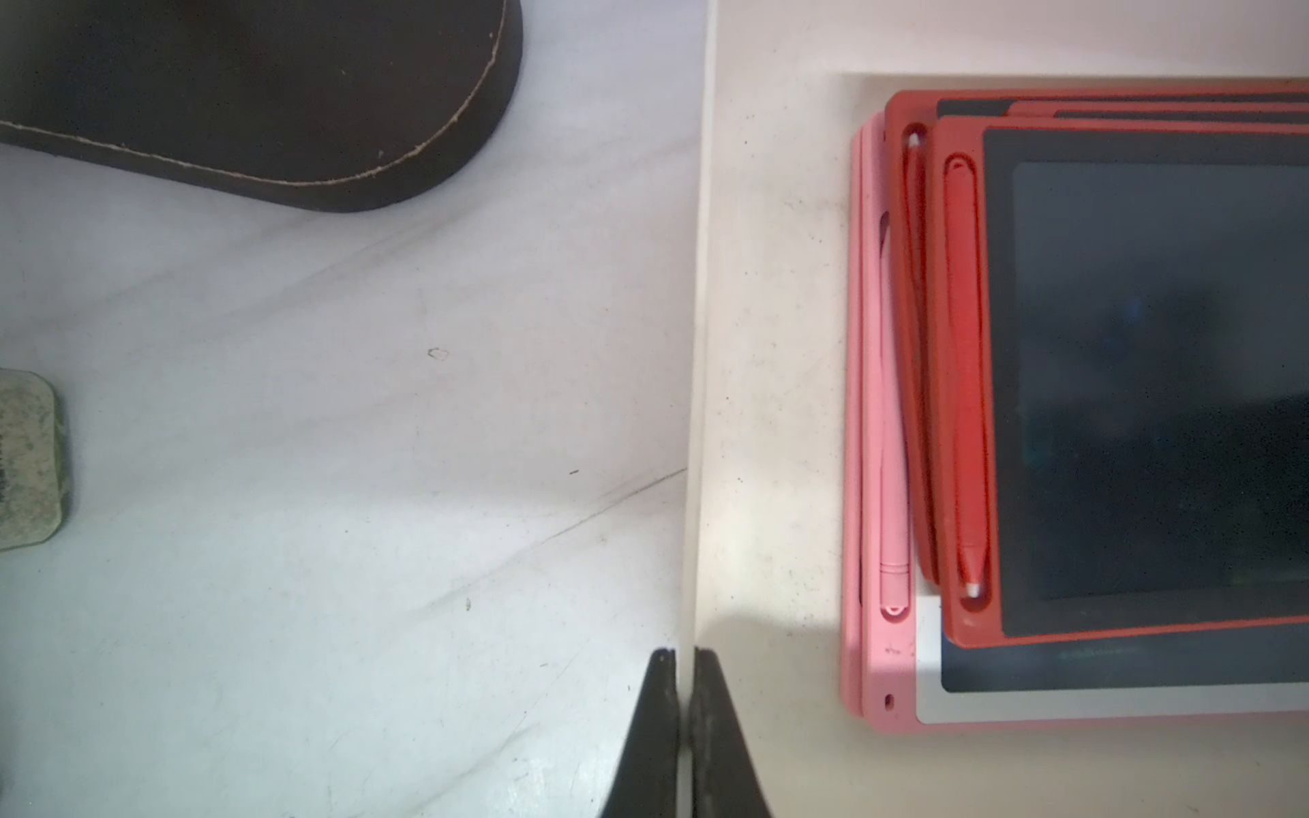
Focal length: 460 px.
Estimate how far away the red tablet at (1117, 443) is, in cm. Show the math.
Physical size ≈ 14.7 cm
Edges: (1117, 120), (1117, 635)
Size in pixels = 635 − 120 = 515 px
Depth = focal length × physical size / size in pixels = 460 × 14.7 / 515 = 13.1 cm
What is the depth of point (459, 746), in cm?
14.7
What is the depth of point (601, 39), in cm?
15.9
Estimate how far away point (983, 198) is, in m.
0.138
